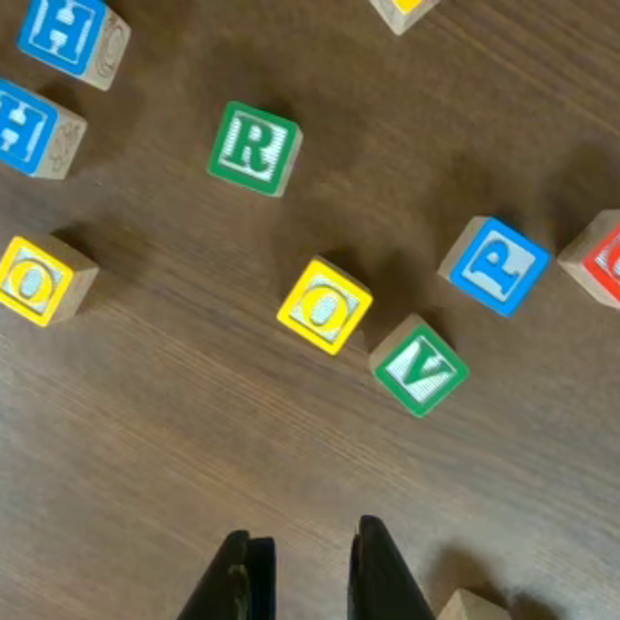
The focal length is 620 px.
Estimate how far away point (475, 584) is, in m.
0.312
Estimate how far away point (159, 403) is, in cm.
30.7
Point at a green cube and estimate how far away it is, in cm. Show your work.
Position in the image: (422, 371)
Edges: (390, 337), (445, 397)
Size in pixels = sqrt((445 - 390)^2 + (397 - 337)^2) = 81 px
Physical size: about 3.5 cm
Distance from the camera = focal length * physical size / size in pixels = 620 * 3.5 / 81 = 26.8 cm
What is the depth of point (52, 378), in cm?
30.9
